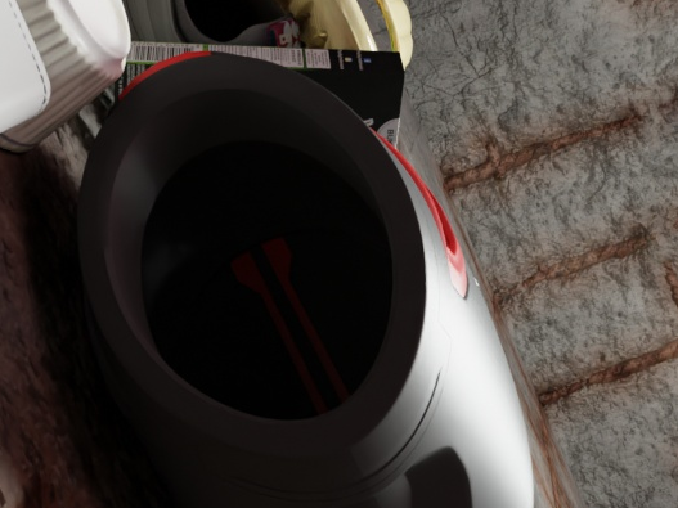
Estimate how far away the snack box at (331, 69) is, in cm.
62.5
